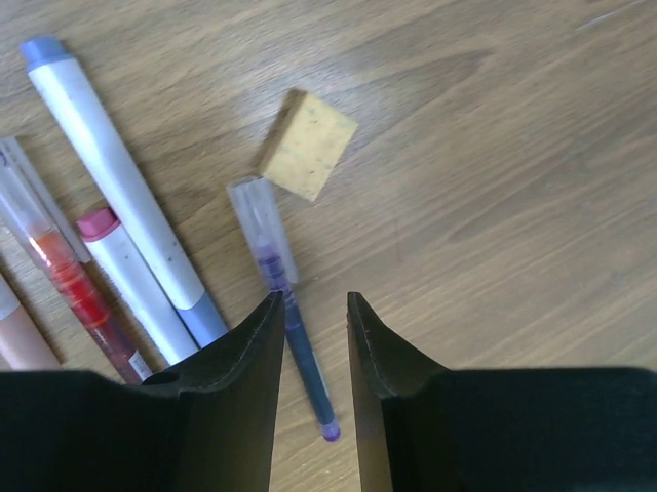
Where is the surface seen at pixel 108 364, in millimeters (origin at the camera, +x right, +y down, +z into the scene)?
(-88, 46, 158)

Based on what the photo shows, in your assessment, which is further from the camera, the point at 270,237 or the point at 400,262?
the point at 400,262

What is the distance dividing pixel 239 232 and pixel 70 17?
0.271ft

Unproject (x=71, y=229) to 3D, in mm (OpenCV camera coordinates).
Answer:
(-87, -6, 133)

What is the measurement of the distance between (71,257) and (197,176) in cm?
5.0

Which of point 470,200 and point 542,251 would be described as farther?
point 542,251

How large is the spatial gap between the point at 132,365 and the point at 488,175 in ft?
0.553

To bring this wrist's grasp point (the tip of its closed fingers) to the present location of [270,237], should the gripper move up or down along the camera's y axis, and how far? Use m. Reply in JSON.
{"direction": "up", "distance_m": 0.024}

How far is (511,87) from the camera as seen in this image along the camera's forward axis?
0.555ft

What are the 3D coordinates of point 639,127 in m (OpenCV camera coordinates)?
(0.156, -0.061, 0.202)

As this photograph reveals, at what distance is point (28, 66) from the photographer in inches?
4.28

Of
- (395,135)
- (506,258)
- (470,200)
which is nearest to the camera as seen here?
(395,135)

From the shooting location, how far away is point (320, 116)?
0.445 ft

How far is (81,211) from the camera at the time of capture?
13.4cm

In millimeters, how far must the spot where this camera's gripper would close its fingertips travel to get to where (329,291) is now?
30

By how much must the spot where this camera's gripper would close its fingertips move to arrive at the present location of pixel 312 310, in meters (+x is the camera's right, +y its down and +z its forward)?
(-0.002, 0.008, 0.030)

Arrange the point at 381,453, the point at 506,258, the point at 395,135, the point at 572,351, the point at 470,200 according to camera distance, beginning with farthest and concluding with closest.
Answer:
the point at 572,351 → the point at 506,258 → the point at 470,200 → the point at 395,135 → the point at 381,453

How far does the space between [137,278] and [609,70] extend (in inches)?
8.65

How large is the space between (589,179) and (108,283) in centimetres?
22.7

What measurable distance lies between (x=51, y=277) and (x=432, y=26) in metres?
0.160

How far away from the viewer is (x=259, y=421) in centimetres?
9.7

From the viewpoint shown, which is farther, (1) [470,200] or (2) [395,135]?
(1) [470,200]

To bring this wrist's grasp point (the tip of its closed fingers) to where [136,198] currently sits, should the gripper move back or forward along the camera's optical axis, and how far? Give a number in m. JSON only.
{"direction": "back", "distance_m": 0.018}

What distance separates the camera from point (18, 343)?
134 mm

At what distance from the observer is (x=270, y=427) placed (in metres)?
0.113

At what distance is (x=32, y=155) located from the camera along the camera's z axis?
0.123 meters

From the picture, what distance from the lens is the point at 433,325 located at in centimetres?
20.7
